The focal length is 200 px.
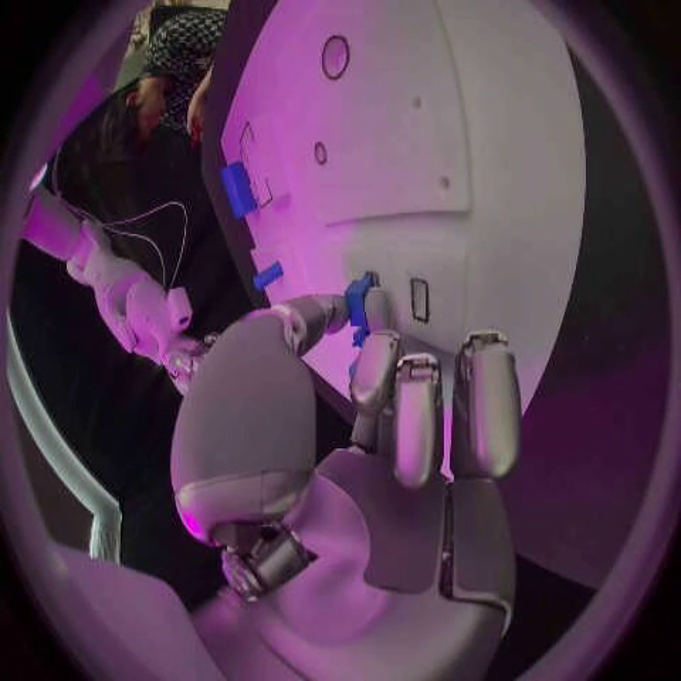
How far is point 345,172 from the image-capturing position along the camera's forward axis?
100mm

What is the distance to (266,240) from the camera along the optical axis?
0.833 ft

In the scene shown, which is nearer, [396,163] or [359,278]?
[396,163]

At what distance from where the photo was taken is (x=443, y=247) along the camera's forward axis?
86mm

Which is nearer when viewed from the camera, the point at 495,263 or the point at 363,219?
the point at 495,263

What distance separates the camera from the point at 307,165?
12.0cm

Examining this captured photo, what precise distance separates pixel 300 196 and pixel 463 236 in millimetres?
136

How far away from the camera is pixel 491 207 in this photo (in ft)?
0.198

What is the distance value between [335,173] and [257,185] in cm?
10.7

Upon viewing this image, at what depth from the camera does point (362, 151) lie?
0.085 meters

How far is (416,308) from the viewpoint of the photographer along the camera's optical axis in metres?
0.114

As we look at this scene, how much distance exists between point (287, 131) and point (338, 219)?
0.076m

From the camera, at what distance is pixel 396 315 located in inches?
5.11

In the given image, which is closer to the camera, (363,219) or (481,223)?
(481,223)

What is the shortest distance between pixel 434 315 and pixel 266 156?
0.572 ft

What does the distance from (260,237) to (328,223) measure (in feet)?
0.604

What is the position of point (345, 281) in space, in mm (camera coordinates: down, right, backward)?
(-39, 2, -157)

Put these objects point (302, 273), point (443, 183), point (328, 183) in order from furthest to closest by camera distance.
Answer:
1. point (302, 273)
2. point (328, 183)
3. point (443, 183)

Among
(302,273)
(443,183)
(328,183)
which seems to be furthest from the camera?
(302,273)

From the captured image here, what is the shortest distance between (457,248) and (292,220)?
156 mm

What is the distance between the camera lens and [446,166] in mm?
62

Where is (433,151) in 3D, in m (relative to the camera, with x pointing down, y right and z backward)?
(-0.065, 0.039, -0.062)

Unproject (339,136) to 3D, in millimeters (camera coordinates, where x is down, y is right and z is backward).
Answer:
(-95, -2, -89)
